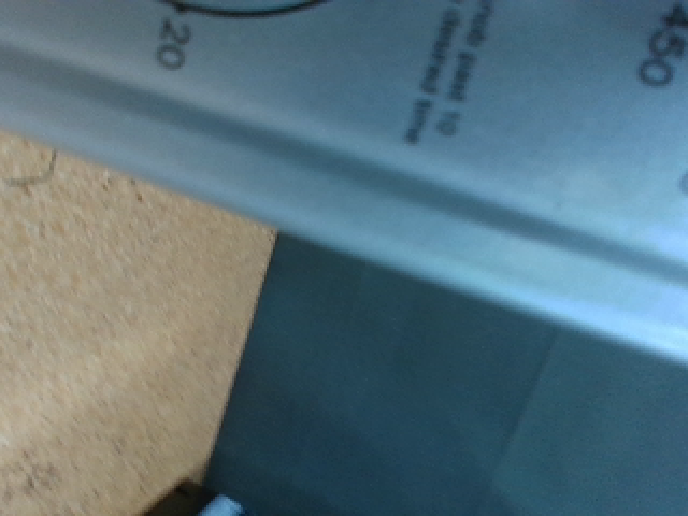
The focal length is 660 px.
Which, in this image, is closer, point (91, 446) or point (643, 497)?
point (91, 446)

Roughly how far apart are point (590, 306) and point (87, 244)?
0.754 feet

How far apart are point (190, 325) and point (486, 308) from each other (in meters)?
0.180

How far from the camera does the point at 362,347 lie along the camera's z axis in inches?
17.41

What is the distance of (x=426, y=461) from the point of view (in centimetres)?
43.9

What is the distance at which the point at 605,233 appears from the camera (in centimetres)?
5.7

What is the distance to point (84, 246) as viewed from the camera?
0.252 meters

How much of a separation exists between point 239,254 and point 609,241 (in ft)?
1.163

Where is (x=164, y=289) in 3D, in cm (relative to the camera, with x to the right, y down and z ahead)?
(-9.4, 1.7, 32.5)

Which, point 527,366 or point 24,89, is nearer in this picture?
point 24,89

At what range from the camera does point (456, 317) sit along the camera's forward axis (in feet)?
1.372

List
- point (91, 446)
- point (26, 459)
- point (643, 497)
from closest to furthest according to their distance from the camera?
1. point (26, 459)
2. point (91, 446)
3. point (643, 497)

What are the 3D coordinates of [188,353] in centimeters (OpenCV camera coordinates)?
(-9.6, 5.7, 38.2)

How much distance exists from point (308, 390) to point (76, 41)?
0.415m

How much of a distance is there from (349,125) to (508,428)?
1.285 feet

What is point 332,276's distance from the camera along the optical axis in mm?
442

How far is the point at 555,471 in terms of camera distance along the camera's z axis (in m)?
0.412

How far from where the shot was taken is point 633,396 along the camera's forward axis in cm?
39.0

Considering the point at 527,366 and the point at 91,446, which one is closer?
the point at 91,446

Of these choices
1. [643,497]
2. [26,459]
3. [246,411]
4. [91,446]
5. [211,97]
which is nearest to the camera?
[211,97]

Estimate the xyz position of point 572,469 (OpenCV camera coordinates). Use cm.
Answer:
(13.5, 13.2, 40.8)

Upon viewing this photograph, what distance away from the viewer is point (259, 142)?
6.0 cm
